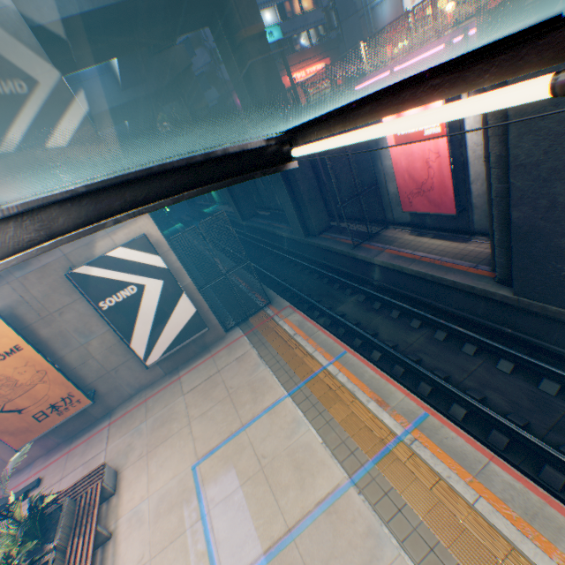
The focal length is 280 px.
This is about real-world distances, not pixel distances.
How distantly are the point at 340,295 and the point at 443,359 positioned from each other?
5928 mm

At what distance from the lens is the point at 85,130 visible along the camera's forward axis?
28.9 feet

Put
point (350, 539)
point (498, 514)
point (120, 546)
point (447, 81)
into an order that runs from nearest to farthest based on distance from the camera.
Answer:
point (447, 81), point (498, 514), point (350, 539), point (120, 546)

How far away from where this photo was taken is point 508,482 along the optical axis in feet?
16.7

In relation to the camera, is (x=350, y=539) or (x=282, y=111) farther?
(x=282, y=111)

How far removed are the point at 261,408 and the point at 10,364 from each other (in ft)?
26.4

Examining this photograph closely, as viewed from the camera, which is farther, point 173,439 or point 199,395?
point 199,395

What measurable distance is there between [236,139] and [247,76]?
1835 cm

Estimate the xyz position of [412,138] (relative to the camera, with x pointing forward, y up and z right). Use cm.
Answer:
(1075, 549, 496)

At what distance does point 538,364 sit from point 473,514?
4619 mm

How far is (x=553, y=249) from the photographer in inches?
271

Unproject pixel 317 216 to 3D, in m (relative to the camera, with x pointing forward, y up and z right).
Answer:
(18.19, 4.23, 2.25)

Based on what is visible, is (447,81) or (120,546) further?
(120,546)

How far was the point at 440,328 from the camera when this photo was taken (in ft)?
32.5

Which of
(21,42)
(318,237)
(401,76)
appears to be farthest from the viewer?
(318,237)

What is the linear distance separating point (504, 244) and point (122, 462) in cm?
1347

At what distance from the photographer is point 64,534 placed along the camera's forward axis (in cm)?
677

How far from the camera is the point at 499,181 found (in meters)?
7.46

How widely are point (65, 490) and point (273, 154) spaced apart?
10918 millimetres

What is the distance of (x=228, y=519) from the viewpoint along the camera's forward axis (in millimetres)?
6367

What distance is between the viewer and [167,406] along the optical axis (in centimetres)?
1037

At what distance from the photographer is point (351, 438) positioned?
681 cm

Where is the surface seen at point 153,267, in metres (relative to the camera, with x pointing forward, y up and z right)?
(9.94, 0.51, -4.55)
